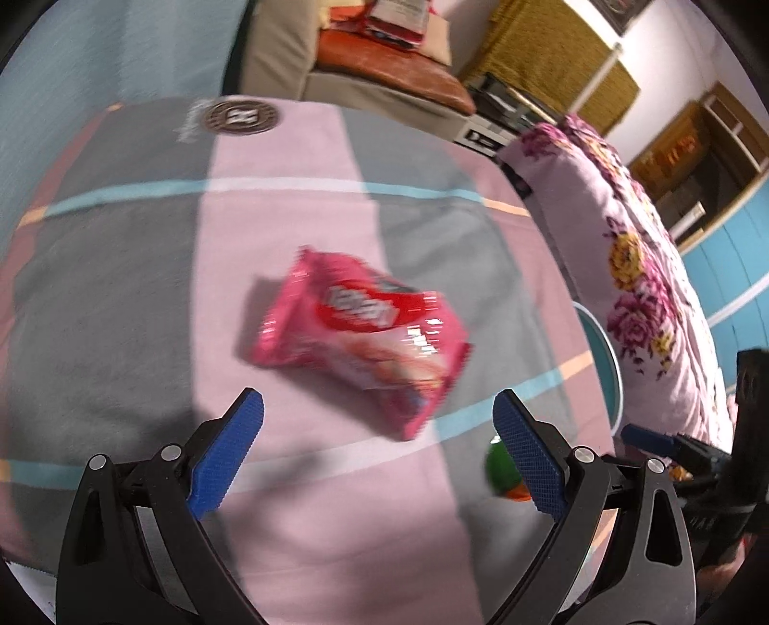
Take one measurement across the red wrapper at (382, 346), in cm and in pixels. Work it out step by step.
Actual size ≈ 10.8 cm
Edge pixels: (279, 294), (453, 382)
Apparent size = √((453 - 279)² + (382 - 294)²) = 195 px
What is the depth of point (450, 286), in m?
0.23
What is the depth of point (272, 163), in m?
0.22
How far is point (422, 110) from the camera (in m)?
0.90
